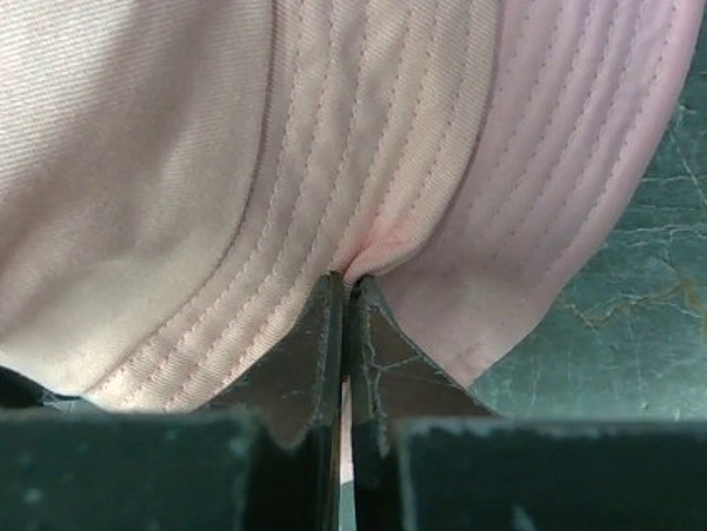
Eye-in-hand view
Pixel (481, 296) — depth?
roughly 16.1 cm

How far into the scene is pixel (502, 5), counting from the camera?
roughly 14.0 cm

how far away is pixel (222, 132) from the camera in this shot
roughly 12.5 cm

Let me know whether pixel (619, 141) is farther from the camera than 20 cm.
no

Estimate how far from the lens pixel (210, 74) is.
roughly 11.9 cm

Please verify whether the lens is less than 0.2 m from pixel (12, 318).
yes

